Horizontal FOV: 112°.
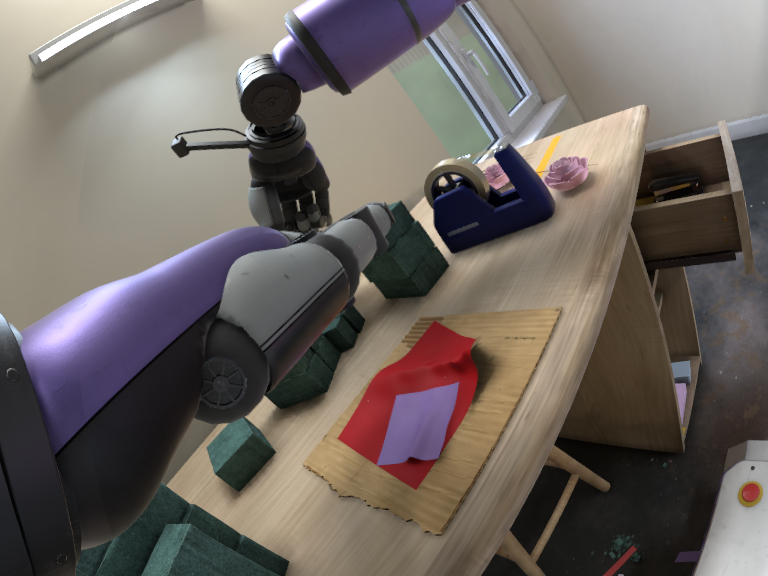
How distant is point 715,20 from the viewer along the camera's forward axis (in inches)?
42.51

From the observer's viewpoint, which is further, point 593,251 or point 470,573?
point 593,251

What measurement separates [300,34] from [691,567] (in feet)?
3.859

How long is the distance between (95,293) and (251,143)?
1.555 feet

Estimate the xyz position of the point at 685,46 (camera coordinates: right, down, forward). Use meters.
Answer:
(1.502, -1.203, 1.285)

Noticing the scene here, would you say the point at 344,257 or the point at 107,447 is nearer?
the point at 107,447

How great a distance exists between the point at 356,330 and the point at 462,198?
10.36 inches

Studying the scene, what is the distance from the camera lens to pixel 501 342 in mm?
387

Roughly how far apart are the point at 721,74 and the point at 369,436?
2268 millimetres

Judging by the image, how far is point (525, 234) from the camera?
0.537 metres

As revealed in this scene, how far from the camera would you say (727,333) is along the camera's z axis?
2.811 feet

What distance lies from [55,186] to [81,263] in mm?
173

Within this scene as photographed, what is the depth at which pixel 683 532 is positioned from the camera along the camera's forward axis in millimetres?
580

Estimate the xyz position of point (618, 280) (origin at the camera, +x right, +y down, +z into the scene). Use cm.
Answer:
(38.1, -1.2, 56.2)

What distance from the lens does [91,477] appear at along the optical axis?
65 millimetres

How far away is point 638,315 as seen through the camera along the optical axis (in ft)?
1.898

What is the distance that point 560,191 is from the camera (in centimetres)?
56.9

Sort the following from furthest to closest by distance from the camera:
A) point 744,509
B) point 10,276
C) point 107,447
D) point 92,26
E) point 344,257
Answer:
point 92,26
point 10,276
point 744,509
point 344,257
point 107,447

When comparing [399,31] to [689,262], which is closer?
[399,31]

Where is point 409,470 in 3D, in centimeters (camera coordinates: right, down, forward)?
(2.3, 16.2, 32.4)

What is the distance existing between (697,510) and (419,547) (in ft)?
2.725

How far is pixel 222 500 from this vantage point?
1.529 ft

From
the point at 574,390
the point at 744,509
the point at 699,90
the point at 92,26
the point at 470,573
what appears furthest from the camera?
the point at 699,90
